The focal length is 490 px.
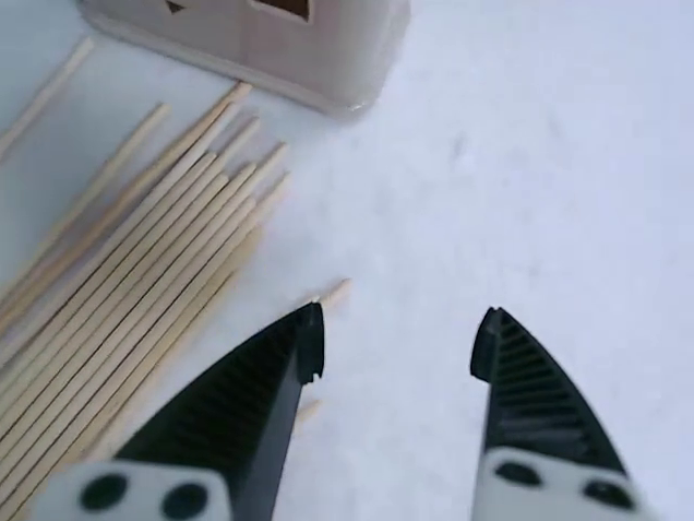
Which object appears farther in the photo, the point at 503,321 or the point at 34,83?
the point at 34,83

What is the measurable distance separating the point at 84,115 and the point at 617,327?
260 millimetres

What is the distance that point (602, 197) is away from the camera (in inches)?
8.66

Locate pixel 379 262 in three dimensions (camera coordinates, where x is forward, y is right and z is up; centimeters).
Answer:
(22.1, 1.4, -0.1)

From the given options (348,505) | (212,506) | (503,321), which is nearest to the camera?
(212,506)

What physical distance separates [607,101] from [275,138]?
15.4 cm

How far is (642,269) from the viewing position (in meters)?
0.22

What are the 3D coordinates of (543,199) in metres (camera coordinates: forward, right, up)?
(0.221, 0.089, 0.028)

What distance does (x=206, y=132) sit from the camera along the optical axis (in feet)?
0.74

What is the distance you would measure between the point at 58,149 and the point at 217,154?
7.4 cm

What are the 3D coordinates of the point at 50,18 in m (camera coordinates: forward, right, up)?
(0.238, -0.142, 0.117)

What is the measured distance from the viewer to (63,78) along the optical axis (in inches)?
9.24

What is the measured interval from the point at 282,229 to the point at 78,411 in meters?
0.12

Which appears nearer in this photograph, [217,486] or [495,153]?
[217,486]

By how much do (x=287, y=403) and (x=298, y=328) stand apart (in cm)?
2.1

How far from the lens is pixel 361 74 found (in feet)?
0.74

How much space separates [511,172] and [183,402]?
17.8 cm

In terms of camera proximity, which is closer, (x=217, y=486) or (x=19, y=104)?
(x=217, y=486)

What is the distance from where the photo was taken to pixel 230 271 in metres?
0.22

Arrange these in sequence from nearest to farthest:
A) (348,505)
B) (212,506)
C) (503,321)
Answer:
(212,506)
(503,321)
(348,505)

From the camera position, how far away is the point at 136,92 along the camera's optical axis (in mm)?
232

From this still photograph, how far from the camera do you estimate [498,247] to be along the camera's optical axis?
0.22 metres

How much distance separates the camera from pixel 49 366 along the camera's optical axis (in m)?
0.22
